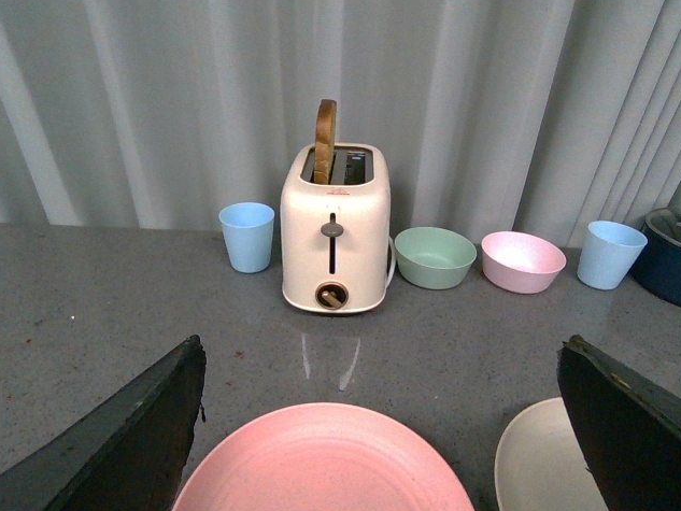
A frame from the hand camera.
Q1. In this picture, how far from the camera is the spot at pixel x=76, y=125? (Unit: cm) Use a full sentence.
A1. Looking through the camera, the spot at pixel x=76, y=125 is about 68.3cm away.

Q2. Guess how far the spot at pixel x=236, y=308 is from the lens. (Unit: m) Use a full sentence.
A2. The spot at pixel x=236, y=308 sits 0.564m from the camera.

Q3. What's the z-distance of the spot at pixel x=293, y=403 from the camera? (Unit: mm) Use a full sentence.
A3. The spot at pixel x=293, y=403 appears at a camera distance of 437mm.

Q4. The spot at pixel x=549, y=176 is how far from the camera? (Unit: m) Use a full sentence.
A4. Seen from the camera, the spot at pixel x=549, y=176 lies at a depth of 0.676m.

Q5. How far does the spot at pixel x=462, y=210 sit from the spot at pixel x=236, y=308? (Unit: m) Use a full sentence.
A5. The distance separating the spot at pixel x=236, y=308 and the spot at pixel x=462, y=210 is roughly 0.408m.

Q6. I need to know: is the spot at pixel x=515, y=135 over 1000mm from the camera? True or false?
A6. False.

